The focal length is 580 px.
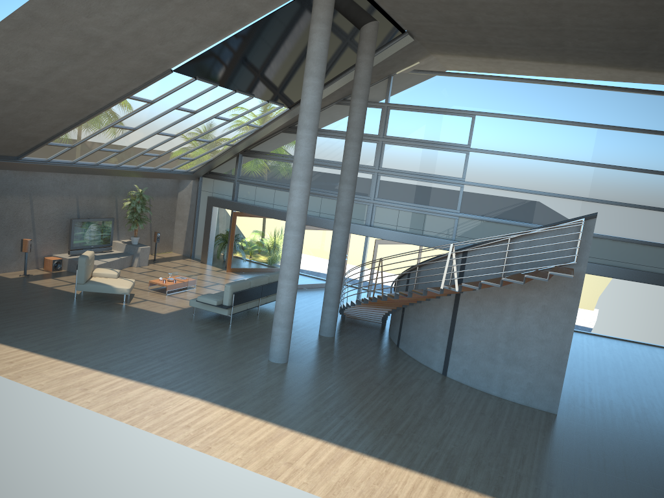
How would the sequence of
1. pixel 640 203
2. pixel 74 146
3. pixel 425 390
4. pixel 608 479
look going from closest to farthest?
pixel 608 479 < pixel 425 390 < pixel 74 146 < pixel 640 203

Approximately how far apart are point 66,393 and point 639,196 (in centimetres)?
1362

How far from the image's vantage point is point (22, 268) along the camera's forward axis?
15.2 m

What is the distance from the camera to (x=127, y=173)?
1660 cm

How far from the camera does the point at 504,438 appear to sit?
29.4 ft

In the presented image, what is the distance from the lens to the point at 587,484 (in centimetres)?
787

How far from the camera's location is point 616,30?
11.1 m

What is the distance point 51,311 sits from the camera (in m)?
12.1

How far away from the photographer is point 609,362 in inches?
555

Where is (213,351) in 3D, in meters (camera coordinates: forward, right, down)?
(11.09, -2.29, 1.97)

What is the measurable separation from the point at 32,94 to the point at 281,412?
7310 millimetres

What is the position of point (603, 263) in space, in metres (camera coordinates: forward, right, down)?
(14.90, 7.03, 0.38)

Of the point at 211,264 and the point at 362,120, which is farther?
the point at 211,264

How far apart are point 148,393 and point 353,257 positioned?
17142mm

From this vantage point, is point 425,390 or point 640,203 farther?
point 640,203

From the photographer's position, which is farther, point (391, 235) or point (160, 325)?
point (391, 235)

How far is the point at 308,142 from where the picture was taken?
10.3 meters

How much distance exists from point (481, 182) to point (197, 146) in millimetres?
8051

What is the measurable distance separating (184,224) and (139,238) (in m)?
1.82

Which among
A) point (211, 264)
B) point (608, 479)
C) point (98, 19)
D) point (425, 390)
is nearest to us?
point (608, 479)

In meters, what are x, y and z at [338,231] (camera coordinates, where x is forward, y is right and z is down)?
(12.72, 0.14, -0.39)

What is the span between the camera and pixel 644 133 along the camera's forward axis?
14360mm

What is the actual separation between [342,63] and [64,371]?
30.0ft
